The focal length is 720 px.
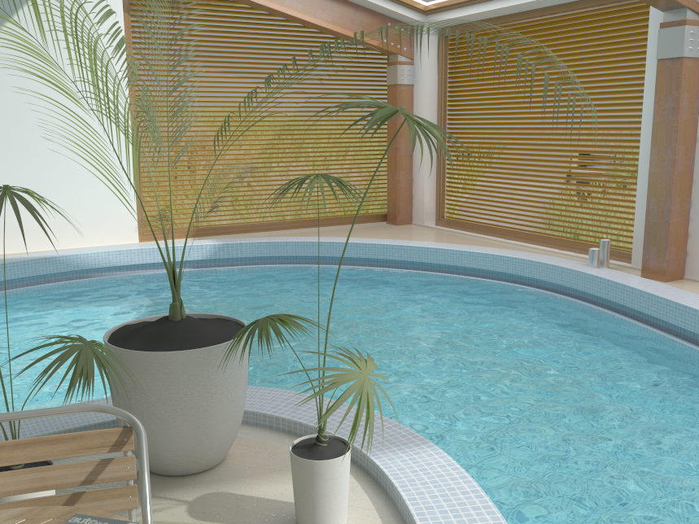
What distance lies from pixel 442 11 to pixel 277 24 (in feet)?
8.05

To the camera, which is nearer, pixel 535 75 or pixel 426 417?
pixel 426 417

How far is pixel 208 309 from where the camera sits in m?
7.40

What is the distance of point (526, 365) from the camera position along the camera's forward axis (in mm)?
5592

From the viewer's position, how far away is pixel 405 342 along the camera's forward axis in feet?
20.4

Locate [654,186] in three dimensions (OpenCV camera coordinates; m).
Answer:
(3.08, -0.76, 7.30)

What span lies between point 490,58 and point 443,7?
979mm

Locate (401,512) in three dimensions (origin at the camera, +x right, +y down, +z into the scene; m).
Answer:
(0.22, 1.04, 2.97)

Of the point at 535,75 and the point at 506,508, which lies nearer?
the point at 506,508

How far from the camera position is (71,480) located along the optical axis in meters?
2.19

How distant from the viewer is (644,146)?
304 inches

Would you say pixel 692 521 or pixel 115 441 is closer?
pixel 115 441

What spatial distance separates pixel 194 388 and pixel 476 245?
6960 mm

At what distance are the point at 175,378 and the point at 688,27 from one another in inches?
239

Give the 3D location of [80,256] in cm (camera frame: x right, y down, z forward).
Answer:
(-328, -6, 882)

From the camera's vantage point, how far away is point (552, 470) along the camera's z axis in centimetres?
389

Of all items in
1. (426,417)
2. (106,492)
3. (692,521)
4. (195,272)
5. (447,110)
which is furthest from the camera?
(447,110)

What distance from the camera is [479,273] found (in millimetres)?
8833

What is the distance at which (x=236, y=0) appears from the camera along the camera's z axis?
996 cm

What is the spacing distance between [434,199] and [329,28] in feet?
10.0

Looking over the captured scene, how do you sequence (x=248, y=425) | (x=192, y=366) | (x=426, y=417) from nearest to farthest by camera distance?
(x=192, y=366) → (x=248, y=425) → (x=426, y=417)

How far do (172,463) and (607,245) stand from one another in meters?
6.03

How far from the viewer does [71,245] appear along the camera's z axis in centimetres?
950
